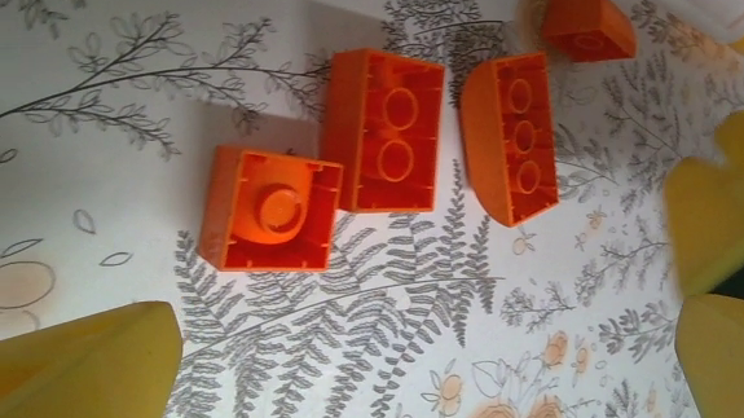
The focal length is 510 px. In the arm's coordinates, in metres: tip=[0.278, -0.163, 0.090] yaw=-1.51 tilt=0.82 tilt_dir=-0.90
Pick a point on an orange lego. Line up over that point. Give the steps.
Orange lego: pixel (272, 201)
Where the gripper would land: (285, 261)
Gap right in the image ≈ -0.002 m
Gap up in the image ≈ 0.016 m
Image right, in the arm's axes = (cos(yaw), sin(yaw)) = (cos(-1.51), sin(-1.51)) = (0.061, -0.998)
Image up, in the arm's axes = (-sin(yaw), cos(yaw)) = (0.998, 0.061)
Move = gap right × image right + gap up × image up = -0.002 × (0.061, -0.998) + 0.016 × (0.998, 0.061) = (0.016, 0.003) m
Target = tip + move = (0.278, -0.163) + (0.016, 0.003) = (0.294, -0.160) m
Distance to move = √(0.016² + 0.003²) = 0.016 m
Lined up to begin with (within 0.02 m)? 0.016 < 0.02, so yes
